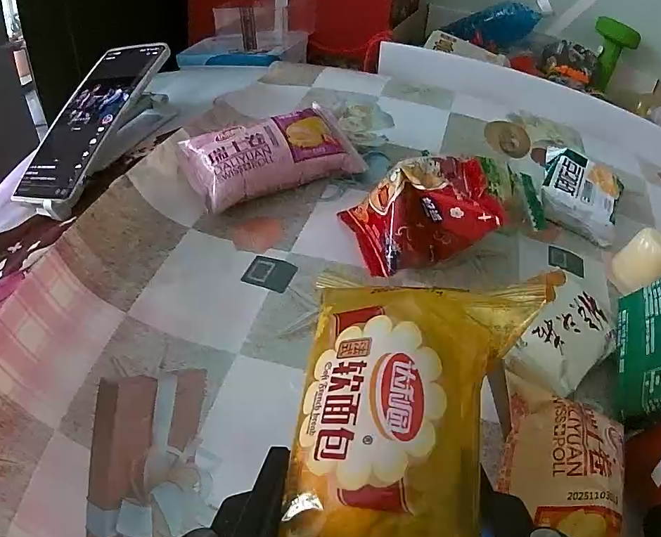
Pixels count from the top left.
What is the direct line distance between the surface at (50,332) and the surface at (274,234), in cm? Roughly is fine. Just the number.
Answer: 13
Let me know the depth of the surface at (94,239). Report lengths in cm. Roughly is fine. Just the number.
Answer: 20
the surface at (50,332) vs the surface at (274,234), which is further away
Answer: surface at (274,234)
